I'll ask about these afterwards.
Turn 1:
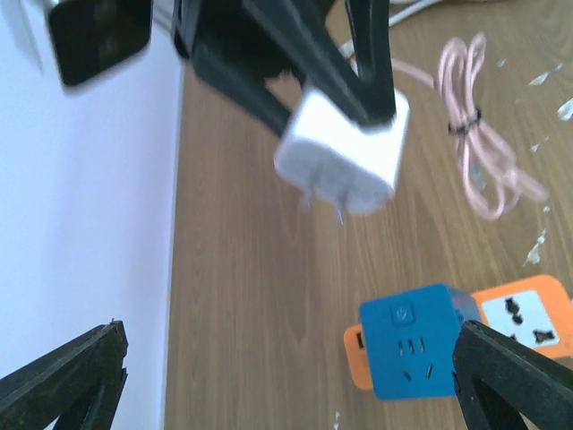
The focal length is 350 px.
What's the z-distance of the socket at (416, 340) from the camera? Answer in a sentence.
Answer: That's 202mm.
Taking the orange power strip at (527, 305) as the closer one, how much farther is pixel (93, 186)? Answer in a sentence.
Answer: Pixel (93, 186) sits 262mm further back.
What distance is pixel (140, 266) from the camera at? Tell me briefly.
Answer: Approximately 508mm.
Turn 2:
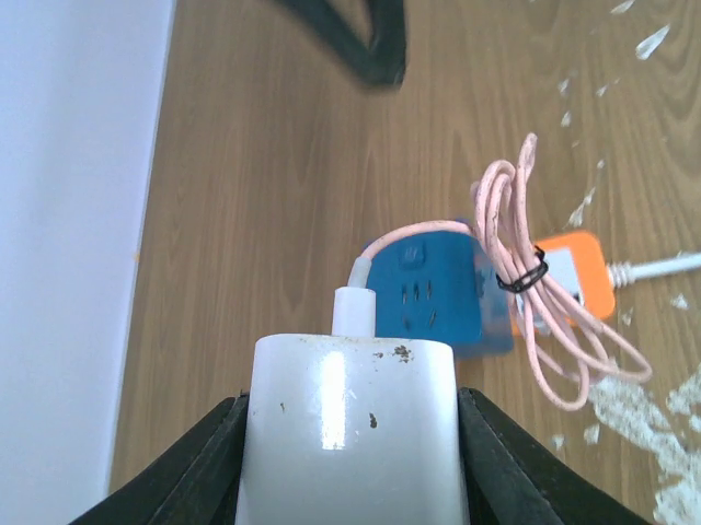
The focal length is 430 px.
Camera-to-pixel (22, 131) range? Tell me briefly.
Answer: 415mm.
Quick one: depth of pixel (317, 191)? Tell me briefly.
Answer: About 372mm.
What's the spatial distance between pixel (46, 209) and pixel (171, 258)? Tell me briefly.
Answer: Around 128mm.
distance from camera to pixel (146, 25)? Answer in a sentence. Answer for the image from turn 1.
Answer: I'd estimate 138mm.
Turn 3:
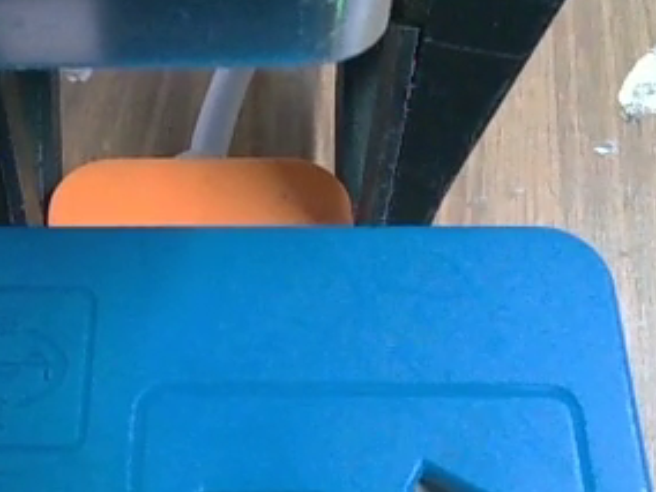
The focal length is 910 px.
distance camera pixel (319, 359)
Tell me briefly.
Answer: 70mm from the camera.
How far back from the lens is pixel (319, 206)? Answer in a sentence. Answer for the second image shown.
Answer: The depth is 368mm.
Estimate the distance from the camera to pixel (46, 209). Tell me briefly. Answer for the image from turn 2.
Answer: Somewhere near 427mm.
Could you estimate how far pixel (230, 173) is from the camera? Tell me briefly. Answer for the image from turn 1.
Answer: Estimated at 496mm.
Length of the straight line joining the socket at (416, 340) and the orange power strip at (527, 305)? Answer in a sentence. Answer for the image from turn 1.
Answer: I'd say 83mm.
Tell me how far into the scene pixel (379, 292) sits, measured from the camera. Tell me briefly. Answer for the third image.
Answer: Approximately 73mm.
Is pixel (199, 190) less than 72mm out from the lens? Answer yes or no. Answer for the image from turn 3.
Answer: No
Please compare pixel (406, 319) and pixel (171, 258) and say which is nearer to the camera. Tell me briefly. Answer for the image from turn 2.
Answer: Pixel (406, 319).
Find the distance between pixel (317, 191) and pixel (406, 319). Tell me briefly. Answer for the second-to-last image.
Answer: Just about 197mm.
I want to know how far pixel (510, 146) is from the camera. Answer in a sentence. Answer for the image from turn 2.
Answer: Its depth is about 292mm.
